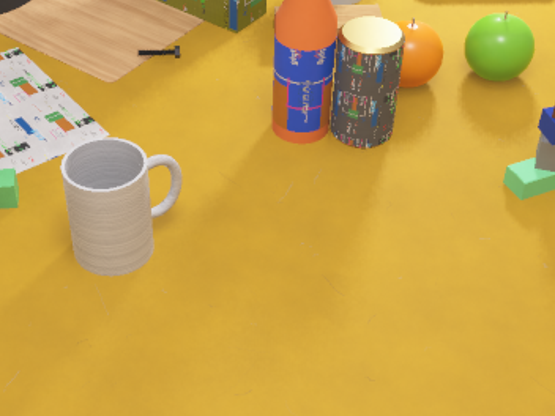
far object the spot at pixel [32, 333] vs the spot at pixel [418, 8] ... the spot at pixel [418, 8]
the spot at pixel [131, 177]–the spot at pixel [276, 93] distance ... 19.9 cm
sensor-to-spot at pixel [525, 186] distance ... 96.0 cm
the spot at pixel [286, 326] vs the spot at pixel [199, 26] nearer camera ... the spot at pixel [286, 326]
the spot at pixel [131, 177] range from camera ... 88.6 cm
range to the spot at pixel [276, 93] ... 100.7 cm
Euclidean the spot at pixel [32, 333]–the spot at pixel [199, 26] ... 51.1 cm
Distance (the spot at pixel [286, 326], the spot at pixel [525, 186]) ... 29.0 cm
